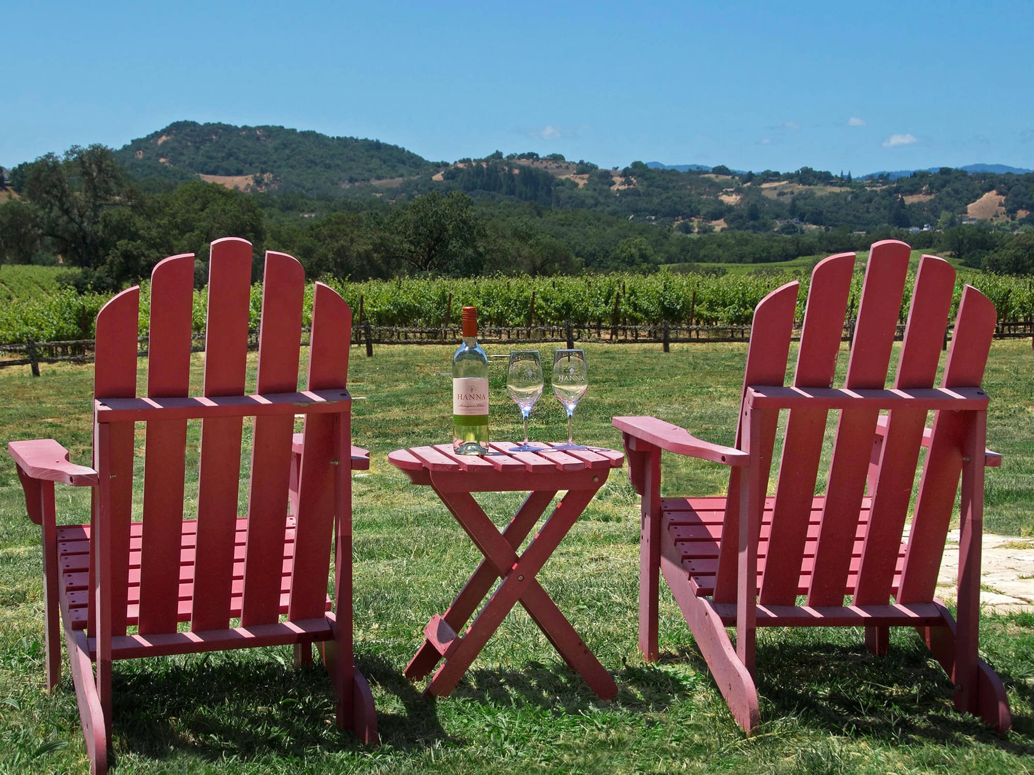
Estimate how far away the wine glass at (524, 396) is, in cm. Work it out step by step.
Opposite edges: (525, 350), (525, 445)
Physical size: about 28.3 cm
Size in pixels = 445 - 350 = 95 px
Focal length: about 880 px
Depth = focal length * physical size / size in pixels = 880 * 28.3 / 95 = 262.1 cm
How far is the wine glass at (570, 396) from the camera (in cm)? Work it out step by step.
Opposite edges: (569, 348), (569, 447)
Physical size: about 30.3 cm
Size in pixels = 447 - 348 = 99 px
Depth = focal length * physical size / size in pixels = 880 * 30.3 / 99 = 269.3 cm
